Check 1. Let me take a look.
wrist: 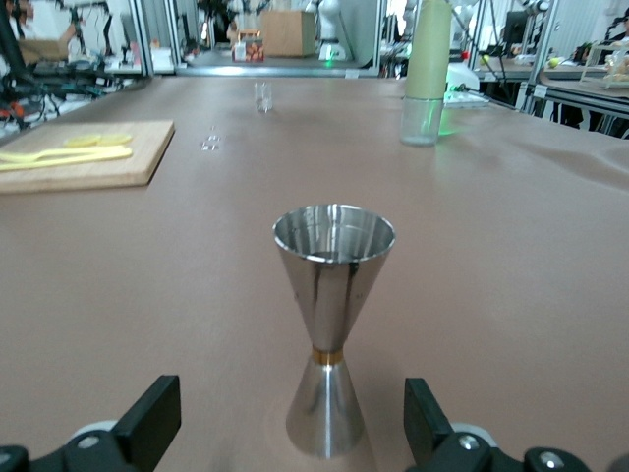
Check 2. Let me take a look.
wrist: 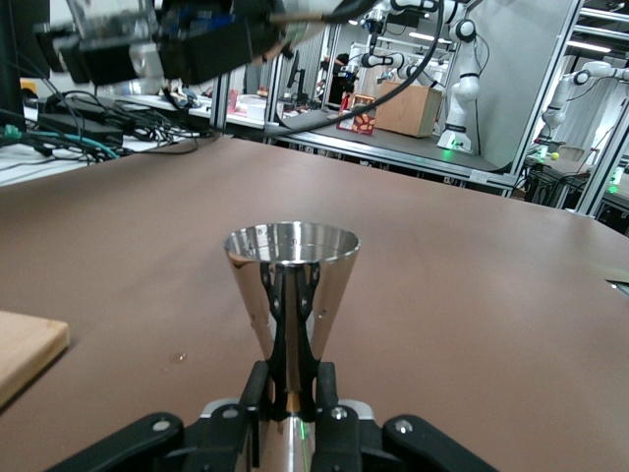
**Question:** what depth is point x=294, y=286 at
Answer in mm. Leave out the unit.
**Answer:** 115

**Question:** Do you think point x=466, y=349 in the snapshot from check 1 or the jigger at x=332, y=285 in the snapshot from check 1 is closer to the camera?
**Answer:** jigger at x=332, y=285 in the snapshot from check 1

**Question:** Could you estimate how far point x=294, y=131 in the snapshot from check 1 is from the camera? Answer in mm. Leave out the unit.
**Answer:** 800

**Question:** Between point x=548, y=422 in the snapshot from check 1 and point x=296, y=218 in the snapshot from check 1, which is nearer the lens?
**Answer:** point x=296, y=218 in the snapshot from check 1

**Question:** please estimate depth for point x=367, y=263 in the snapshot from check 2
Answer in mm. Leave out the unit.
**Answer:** 526

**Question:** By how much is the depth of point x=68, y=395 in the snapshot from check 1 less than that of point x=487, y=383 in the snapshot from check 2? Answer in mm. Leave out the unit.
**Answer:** 121

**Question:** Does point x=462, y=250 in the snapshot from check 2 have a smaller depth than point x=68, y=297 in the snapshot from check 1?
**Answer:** nope

